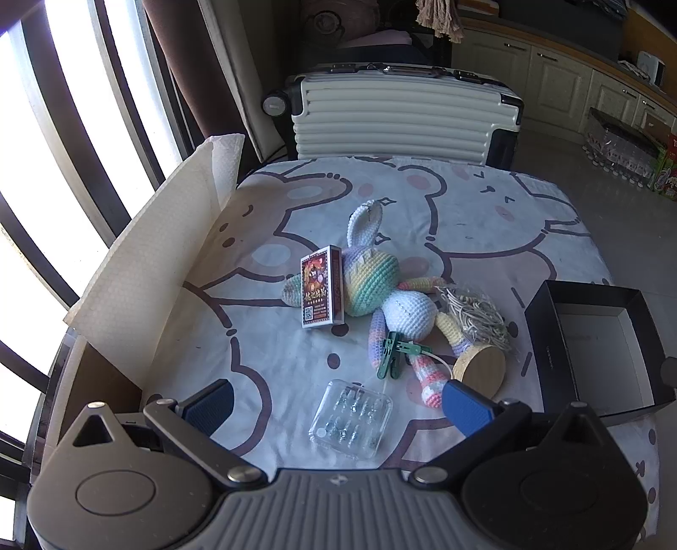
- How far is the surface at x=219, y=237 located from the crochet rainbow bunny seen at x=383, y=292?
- 34.3 centimeters
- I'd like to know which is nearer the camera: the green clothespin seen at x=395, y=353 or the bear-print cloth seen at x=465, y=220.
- The green clothespin
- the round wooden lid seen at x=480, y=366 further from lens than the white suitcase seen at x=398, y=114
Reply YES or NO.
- NO
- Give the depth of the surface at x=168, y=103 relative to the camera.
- 62.6 centimeters
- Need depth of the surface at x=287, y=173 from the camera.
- 60.8 centimeters
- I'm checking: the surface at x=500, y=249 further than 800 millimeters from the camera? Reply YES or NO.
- NO
